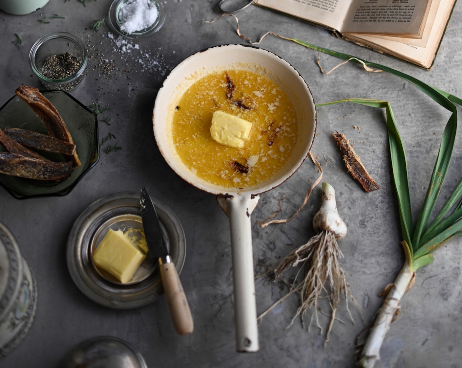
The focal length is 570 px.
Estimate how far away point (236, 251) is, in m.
0.627
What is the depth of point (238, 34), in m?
0.764
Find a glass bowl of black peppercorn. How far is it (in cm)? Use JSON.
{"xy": [59, 60], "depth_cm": 73.1}
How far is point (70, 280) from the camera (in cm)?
68.2
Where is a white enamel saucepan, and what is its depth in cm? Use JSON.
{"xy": [245, 195], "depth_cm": 64.8}
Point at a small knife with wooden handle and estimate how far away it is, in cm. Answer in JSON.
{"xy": [166, 267], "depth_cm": 63.2}
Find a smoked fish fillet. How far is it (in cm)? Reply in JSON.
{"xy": [48, 117], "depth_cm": 65.4}
